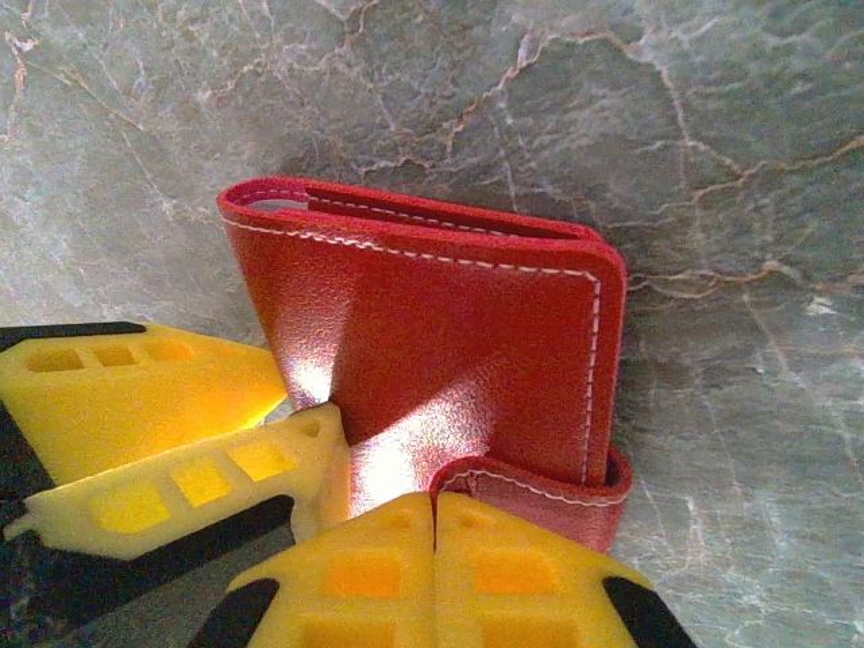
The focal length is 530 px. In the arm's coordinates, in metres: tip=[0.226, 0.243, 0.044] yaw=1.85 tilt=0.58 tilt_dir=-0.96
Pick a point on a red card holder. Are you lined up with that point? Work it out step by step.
Red card holder: at (456, 327)
Spot straight below the gripper: (466, 479)
Error right in the picture ≈ -0.004 m
Error up in the picture ≈ 0.032 m
Picture right, in the arm's axes = (cos(yaw), sin(yaw)) = (cos(1.85), sin(1.85)) = (-0.276, 0.961)
Picture up, in the arm's axes = (-sin(yaw), cos(yaw)) = (-0.961, -0.276)
Move = error right * picture right + error up * picture up = -0.004 * (-0.276, 0.961) + 0.032 * (-0.961, -0.276) = (-0.030, -0.013) m
Goal = tip + move = (0.226, 0.243) + (-0.030, -0.013) = (0.196, 0.230) m
Length of the move = sqrt((-0.030)^2 + (-0.013)^2) = 0.033 m
Lined up (within 0.02 m)? 0.033 >= 0.02, so no
